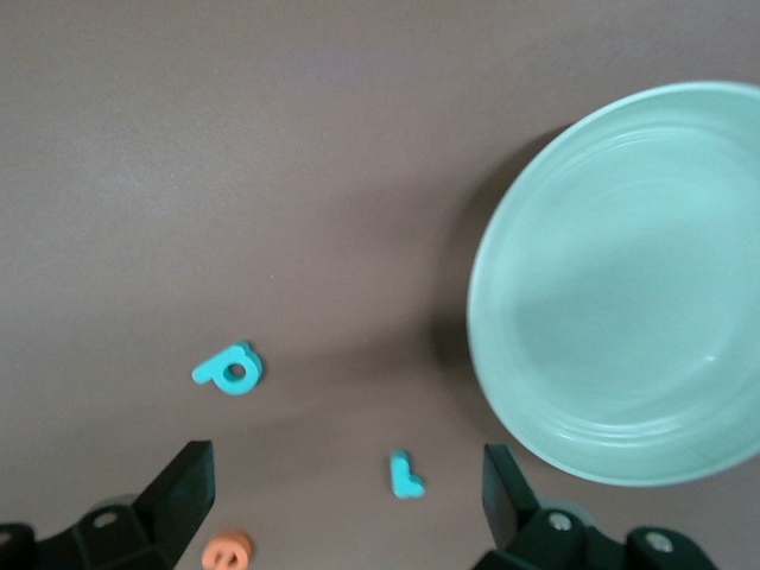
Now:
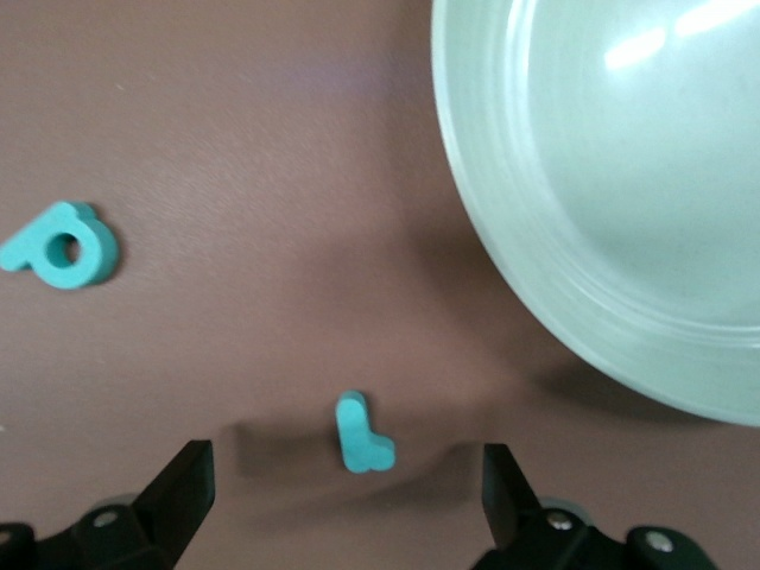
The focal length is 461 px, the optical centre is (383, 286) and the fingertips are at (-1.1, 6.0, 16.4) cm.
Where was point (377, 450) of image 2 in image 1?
[413, 485]
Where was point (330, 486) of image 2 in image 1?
[383, 504]
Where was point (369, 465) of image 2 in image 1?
[408, 494]
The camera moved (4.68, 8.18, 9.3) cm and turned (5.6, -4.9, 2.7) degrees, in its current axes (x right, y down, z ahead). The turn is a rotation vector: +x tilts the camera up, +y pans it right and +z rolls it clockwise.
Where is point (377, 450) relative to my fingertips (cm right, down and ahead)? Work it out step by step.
In image 1: (413, 485)
Lens distortion: small
Without the rotation = (413, 485) rotated by (-5.6, 4.9, -2.7) degrees = (466, 541)
Parallax in y = 541 - 450 = 91 px
Pixels from centre = 541 - 286 = 255 px
Depth = (focal length * move down - pixels from centre * move ahead) / parallax = (461 * 8.18 - 255 * 9.3) / 91 = (3770.98 - 2371.5) / 91 = 1399.48 / 91 = 15.4 cm
Right of the camera = (x - centre x) * depth / focal length = (377 - 383) * 15.4 / 461 = -0.2 cm
Down from the camera = (y - centre y) * depth / focal length = (450 - 286) * 15.4 / 461 = 5.5 cm
Offset = (right, down, depth) - fingertips = (-0.2, 5.5, 15.4) - (-1.1, 6.0, 16.4) = (0.9, -0.5, -1.0) cm
Would the fingertips close on that exact spot? yes
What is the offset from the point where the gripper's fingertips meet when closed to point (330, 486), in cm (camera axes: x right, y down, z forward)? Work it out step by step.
In image 1: (383, 504)
Lens distortion: small
Without the rotation = (383, 504) rotated by (-5.6, 4.9, -2.7) degrees = (436, 562)
Parallax in x = 436 - 330 = 106 px
Pixels from centre = 436 - 383 = 53 px
Depth = (focal length * move right - pixels from centre * move ahead) / parallax = (461 * 4.68 - 53 * 9.3) / 106 = (2157.48 - 492.9) / 106 = 1664.58 / 106 = 15.7 cm
Right of the camera = (x - centre x) * depth / focal length = (330 - 383) * 15.7 / 461 = -1.8 cm
Down from the camera = (y - centre y) * depth / focal length = (486 - 286) * 15.7 / 461 = 6.8 cm
Offset = (right, down, depth) - fingertips = (-1.8, 6.8, 15.7) - (-1.1, 6.0, 16.4) = (-0.7, 0.8, -0.7) cm
Would the fingertips close on that exact spot? yes
